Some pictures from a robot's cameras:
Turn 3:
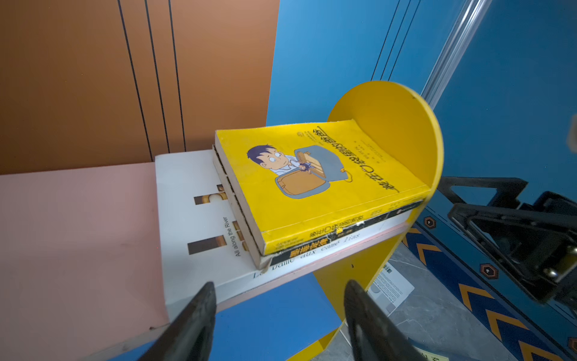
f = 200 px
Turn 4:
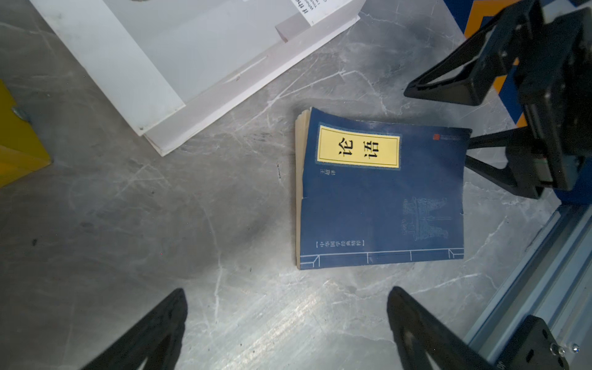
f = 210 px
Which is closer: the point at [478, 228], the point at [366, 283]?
point at [366, 283]
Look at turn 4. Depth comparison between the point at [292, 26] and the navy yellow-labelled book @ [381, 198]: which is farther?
navy yellow-labelled book @ [381, 198]
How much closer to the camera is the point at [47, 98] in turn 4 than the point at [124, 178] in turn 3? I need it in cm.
8
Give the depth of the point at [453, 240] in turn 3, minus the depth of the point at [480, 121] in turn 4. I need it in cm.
42
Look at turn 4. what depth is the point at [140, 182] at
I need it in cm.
16
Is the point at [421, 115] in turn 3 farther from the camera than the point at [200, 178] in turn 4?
Yes.
